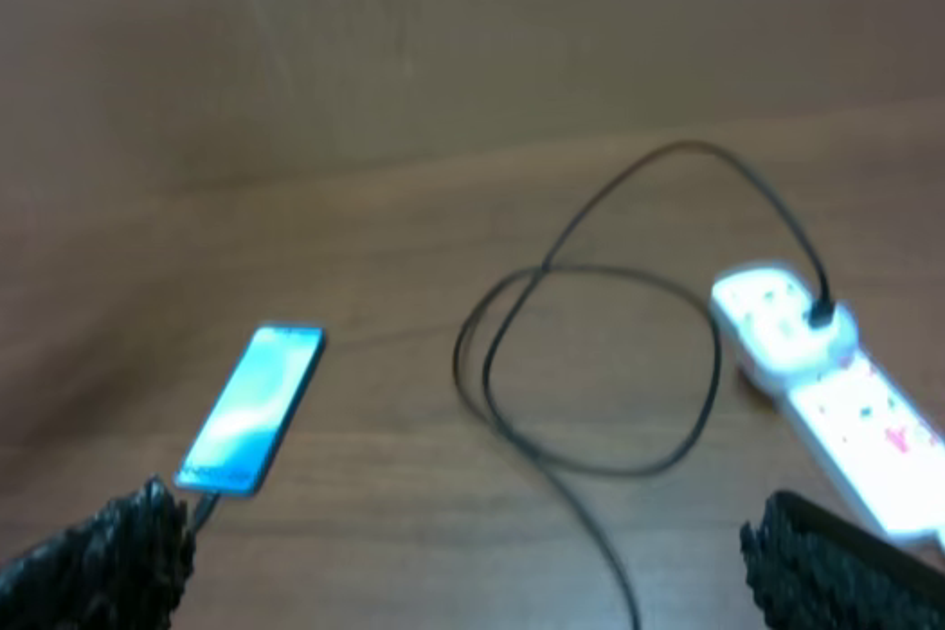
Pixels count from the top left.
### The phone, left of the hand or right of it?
left

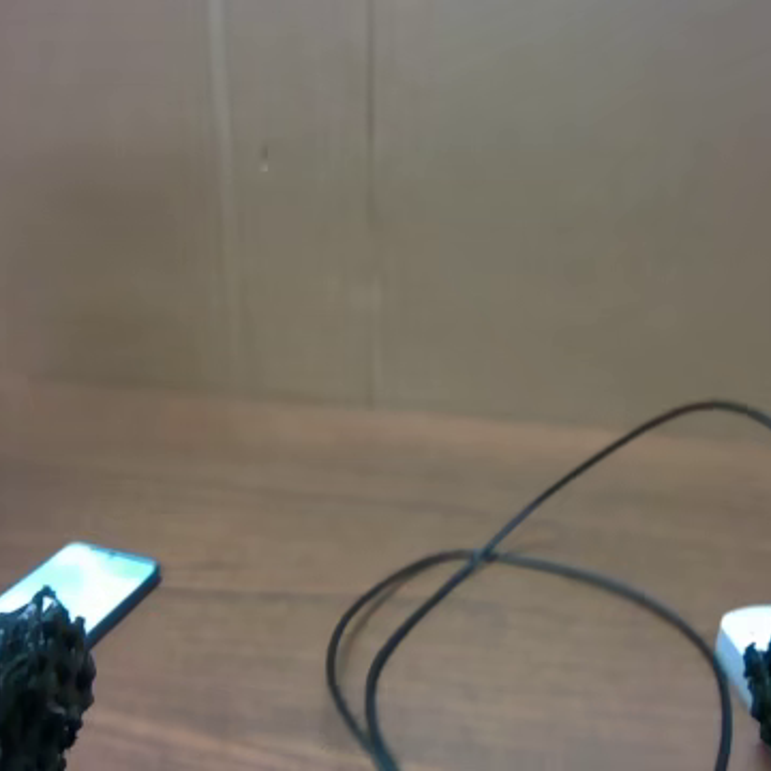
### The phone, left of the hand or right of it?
left

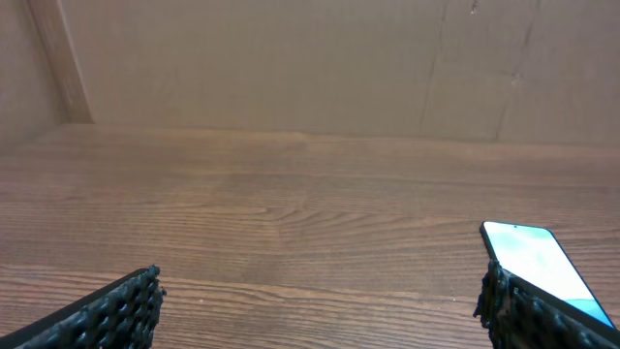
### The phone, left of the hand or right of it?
right

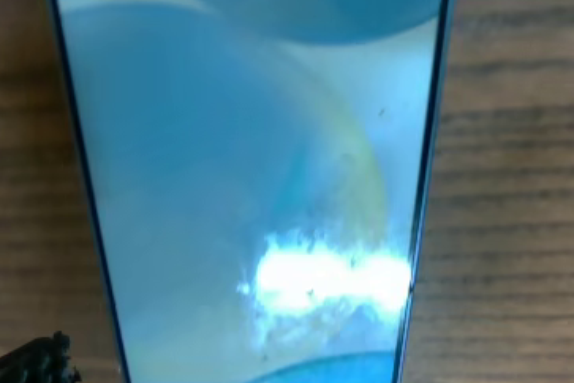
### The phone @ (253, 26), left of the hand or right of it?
left

